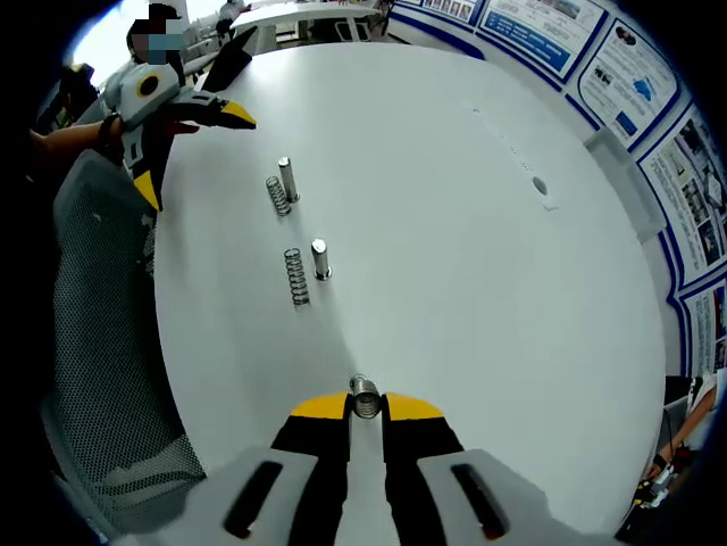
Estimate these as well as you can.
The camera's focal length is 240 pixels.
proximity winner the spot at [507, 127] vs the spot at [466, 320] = the spot at [466, 320]
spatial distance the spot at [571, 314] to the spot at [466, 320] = 19.7 centimetres
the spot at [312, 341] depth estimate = 20.7 centimetres
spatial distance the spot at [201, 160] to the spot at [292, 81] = 25.9 centimetres
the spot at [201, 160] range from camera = 25.7 centimetres
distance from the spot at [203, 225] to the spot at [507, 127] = 58.0 centimetres
